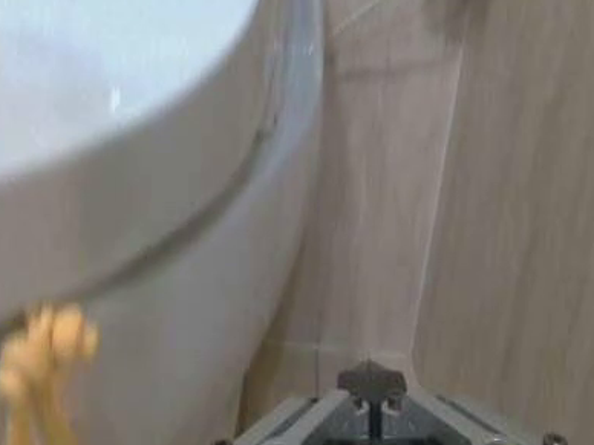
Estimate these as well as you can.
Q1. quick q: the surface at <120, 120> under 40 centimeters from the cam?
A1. yes

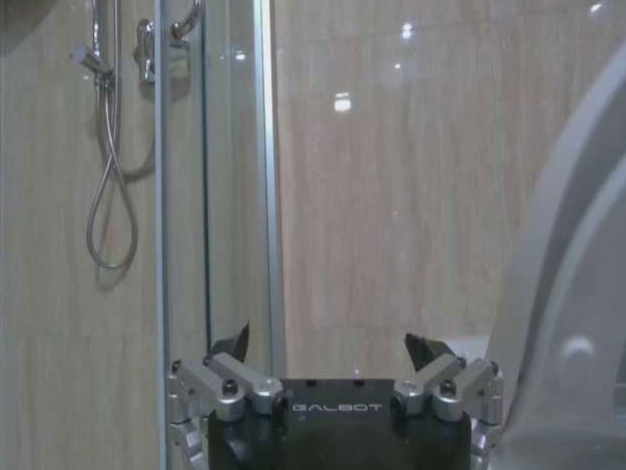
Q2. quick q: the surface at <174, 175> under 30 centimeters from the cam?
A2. no

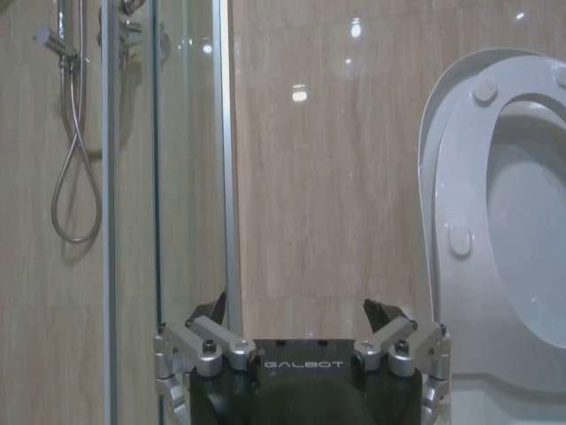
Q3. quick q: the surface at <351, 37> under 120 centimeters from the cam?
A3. yes

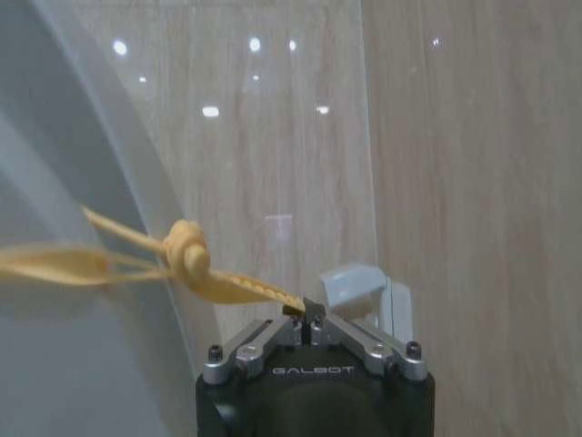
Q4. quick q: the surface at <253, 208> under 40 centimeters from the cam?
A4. no

